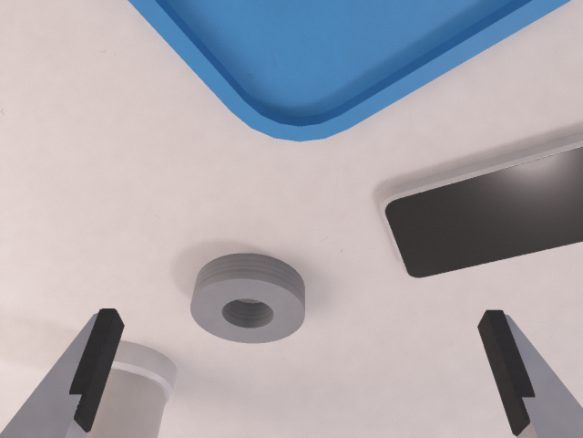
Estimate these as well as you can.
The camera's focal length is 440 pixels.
The camera is separated from the point at x=380, y=30 by 16.4 cm.
Measured from the camera, the point at x=79, y=281 is 28.1 cm away.
The direct distance between the point at x=79, y=281 and the point at x=142, y=198 works out to 9.3 cm.
Along the camera's viewing axis, the point at x=485, y=155 is 20.6 cm out.
The z-distance from the camera to the point at x=199, y=277 is 26.4 cm.
Ranking the point at x=537, y=211 and the point at x=479, y=384 by depth, the farther comes out as the point at x=479, y=384.
The distance between the lens and the point at x=142, y=198 is 23.0 cm.
